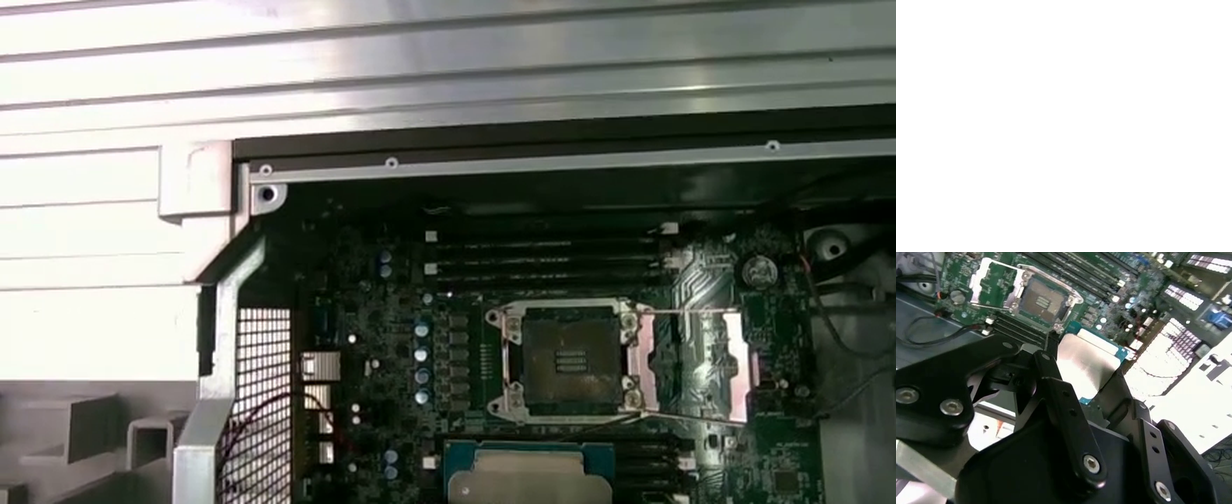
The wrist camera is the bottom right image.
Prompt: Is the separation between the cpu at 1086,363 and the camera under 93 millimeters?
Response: Nope.

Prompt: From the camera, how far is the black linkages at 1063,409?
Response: Looks like 7.9 centimeters.

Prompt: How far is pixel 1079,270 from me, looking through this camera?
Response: Looks like 28.7 centimeters.

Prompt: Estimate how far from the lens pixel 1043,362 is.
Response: I'd estimate 10.6 centimeters.

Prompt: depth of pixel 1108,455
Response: I'd estimate 7.9 centimeters.

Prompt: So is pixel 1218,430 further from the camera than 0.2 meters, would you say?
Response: Yep.

